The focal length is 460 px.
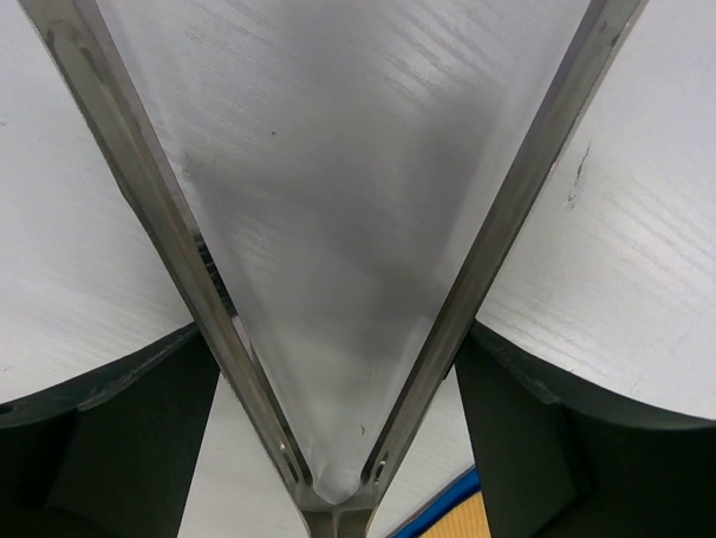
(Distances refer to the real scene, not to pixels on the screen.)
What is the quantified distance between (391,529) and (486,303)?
120 mm

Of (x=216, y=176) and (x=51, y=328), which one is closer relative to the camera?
(x=216, y=176)

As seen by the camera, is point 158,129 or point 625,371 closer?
point 158,129

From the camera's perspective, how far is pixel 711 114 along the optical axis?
0.124m

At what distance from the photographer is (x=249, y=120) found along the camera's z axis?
12.1cm

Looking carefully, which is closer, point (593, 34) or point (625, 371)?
point (593, 34)

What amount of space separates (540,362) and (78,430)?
0.296 ft

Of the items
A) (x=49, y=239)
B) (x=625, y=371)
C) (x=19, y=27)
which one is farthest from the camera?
(x=625, y=371)

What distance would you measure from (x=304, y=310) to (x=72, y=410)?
0.267 ft

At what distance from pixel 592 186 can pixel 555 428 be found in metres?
0.085

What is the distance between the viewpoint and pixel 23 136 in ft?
0.396

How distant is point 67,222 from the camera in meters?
0.132

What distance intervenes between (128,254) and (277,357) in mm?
57

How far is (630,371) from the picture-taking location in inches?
6.52

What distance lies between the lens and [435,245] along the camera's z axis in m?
0.139

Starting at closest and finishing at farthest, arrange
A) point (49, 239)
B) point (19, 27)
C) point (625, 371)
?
point (19, 27), point (49, 239), point (625, 371)

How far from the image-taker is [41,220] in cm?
13.2

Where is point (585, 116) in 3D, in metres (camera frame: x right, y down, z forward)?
(0.061, -0.041, 0.123)

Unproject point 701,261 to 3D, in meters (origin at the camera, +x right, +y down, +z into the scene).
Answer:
(0.109, -0.002, 0.146)

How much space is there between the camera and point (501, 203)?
13.4 cm

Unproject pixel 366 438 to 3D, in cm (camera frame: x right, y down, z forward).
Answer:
(0.3, 6.5, 17.7)

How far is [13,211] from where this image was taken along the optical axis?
0.427ft

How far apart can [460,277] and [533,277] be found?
24 millimetres
